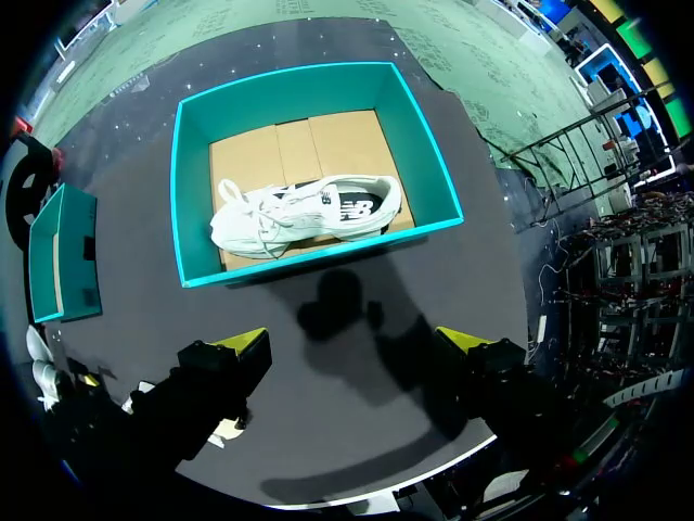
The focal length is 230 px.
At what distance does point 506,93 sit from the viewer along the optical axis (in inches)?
64.36

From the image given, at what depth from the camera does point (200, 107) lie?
10.43 inches

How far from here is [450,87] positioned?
1.470 meters

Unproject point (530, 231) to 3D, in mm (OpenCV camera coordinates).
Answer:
(1424, -146, 1423)

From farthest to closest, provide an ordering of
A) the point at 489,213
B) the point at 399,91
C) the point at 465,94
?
the point at 465,94 > the point at 489,213 > the point at 399,91

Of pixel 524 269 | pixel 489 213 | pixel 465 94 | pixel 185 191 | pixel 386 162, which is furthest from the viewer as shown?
pixel 465 94

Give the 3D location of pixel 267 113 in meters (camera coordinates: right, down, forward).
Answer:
(-0.156, -0.252, 0.350)

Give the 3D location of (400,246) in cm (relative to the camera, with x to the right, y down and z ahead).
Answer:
(8.8, -0.6, 40.8)

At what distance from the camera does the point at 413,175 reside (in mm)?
363

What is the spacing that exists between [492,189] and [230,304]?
1.996 ft

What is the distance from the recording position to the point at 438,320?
0.405 meters

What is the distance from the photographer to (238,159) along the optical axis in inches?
14.64

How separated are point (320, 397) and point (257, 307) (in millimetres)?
199

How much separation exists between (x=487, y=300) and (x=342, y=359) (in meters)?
0.327

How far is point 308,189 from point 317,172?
0.404 ft

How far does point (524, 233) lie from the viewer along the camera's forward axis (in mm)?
1404

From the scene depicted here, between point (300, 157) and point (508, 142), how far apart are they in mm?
1967

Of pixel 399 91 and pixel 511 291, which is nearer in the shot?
pixel 399 91

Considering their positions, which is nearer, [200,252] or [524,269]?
[200,252]

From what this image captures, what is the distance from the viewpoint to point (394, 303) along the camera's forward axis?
0.395m

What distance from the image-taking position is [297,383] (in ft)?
1.152

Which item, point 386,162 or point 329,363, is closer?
point 329,363

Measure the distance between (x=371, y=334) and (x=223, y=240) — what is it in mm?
286
